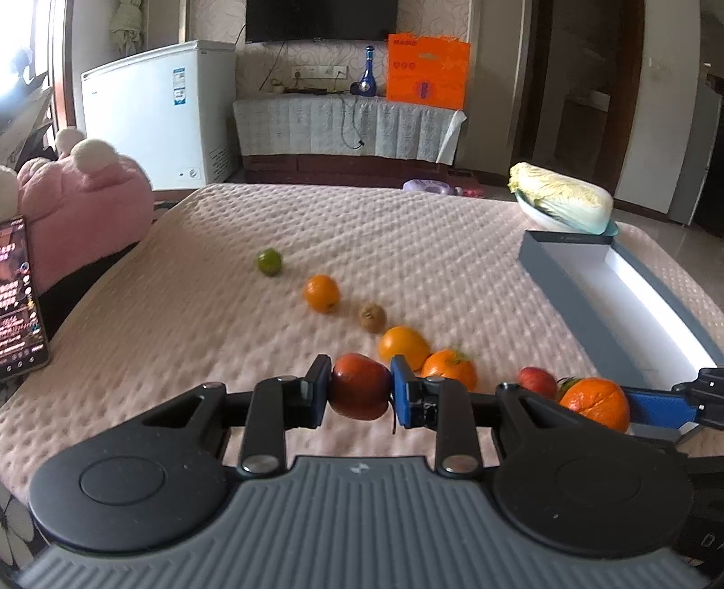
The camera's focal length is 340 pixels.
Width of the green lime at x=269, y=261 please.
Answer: 0.028m
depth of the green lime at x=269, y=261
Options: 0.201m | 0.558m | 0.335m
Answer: 0.335m
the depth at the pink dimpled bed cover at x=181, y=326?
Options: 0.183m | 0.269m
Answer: 0.269m
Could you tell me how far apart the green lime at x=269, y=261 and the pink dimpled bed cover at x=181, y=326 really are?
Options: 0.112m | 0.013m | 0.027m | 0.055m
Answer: 0.112m
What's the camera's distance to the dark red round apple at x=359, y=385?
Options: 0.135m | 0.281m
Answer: 0.135m
